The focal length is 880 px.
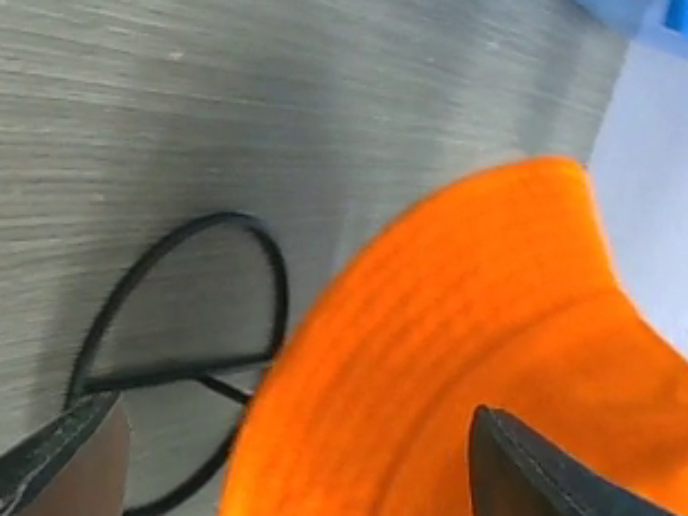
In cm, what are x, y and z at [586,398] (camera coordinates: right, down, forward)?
(7.3, 4.3, 26.7)

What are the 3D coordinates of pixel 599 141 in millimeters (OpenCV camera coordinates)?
(252, -114, 882)

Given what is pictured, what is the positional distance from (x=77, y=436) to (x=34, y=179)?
6.66 inches

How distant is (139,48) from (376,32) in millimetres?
159

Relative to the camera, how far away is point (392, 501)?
10.39 inches

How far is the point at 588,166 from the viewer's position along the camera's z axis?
2.920ft

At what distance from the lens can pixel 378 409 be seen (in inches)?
10.58

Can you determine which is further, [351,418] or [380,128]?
[380,128]

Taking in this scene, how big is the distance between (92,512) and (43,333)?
0.182 metres

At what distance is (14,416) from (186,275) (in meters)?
0.091

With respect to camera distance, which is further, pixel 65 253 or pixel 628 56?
pixel 628 56

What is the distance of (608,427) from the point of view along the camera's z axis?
259mm

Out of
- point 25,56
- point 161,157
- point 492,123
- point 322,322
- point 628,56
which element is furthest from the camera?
point 628,56

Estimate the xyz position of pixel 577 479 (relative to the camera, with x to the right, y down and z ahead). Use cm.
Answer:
(2.8, 2.7, 10.6)

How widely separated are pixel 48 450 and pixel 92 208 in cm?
19.4

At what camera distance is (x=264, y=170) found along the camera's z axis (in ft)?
1.238

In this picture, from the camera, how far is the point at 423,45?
0.467 metres

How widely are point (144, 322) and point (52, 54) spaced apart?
11.8cm

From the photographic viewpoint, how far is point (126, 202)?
0.309 m

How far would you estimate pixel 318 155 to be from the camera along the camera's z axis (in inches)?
16.23

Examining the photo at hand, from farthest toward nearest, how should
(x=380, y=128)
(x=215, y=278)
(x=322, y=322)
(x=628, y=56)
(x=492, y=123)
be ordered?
(x=628, y=56)
(x=492, y=123)
(x=380, y=128)
(x=215, y=278)
(x=322, y=322)

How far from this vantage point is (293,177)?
40.0 centimetres

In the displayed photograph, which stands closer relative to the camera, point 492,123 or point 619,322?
point 619,322
